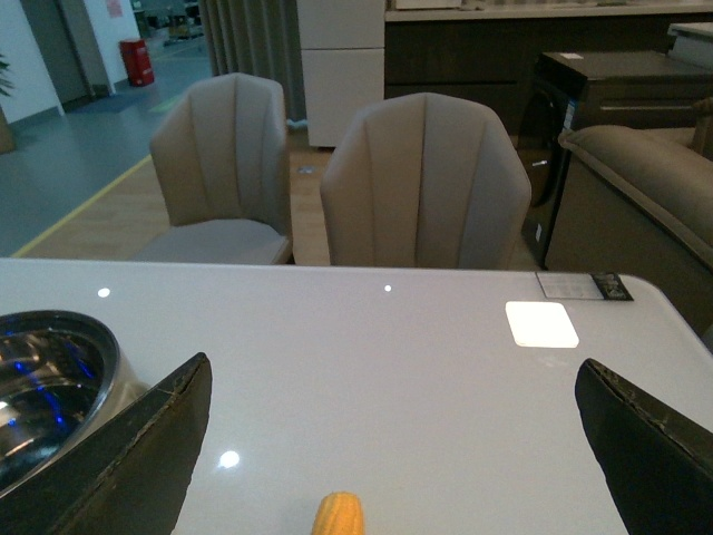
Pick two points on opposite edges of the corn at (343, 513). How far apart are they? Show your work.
True span ≈ 3.9 cm
Edges: (316, 513), (362, 513)
Span in the image = 362 − 316 = 46 px
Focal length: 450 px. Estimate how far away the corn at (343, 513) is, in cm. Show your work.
Distance = focal length × true span ÷ span in the image = 450 × 3.9 ÷ 46 = 38.2 cm
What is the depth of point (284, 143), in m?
1.30
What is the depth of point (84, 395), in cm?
46.3
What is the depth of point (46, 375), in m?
0.45
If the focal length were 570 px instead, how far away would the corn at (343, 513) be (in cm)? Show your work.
Distance = focal length × true span ÷ span in the image = 570 × 3.9 ÷ 46 = 48.3 cm
